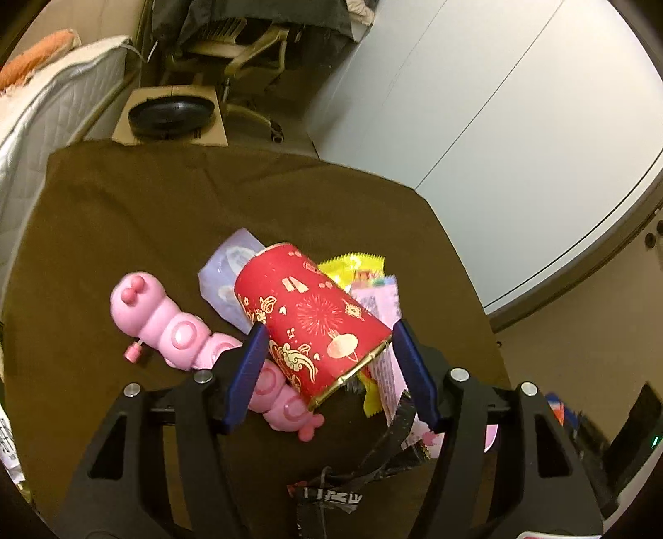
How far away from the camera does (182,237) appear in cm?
17.0

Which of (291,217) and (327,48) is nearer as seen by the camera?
(291,217)

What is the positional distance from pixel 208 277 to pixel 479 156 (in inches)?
23.85

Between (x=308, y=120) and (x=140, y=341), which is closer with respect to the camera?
(x=140, y=341)

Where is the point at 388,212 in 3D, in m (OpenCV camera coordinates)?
(0.080, -0.069, 0.325)

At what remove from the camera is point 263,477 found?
0.363 ft

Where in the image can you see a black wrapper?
[332, 494]

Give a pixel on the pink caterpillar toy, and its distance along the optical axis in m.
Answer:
[178,336], 0.114 m

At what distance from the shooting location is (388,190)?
358 mm

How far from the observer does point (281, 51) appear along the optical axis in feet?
2.08

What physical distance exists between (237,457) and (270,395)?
5.0 centimetres

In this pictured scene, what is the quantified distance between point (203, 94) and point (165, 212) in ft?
2.45

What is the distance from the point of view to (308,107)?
131.9 cm

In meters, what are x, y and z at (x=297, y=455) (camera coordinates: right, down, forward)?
(-0.019, 0.121, 0.128)

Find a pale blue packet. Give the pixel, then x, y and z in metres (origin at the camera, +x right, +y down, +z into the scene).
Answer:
(226, 274), at (-0.070, 0.006, 0.166)

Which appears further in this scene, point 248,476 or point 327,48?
point 327,48

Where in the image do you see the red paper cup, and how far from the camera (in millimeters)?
(315, 324), 111 millimeters

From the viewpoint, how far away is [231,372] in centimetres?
7.6

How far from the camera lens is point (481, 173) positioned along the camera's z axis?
48.7 centimetres

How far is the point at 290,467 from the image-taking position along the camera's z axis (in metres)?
0.12

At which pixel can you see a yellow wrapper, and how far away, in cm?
[352,265], 20.9 cm

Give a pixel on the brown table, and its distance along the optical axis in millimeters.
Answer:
(137, 220), 156 millimeters

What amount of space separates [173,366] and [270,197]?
173mm
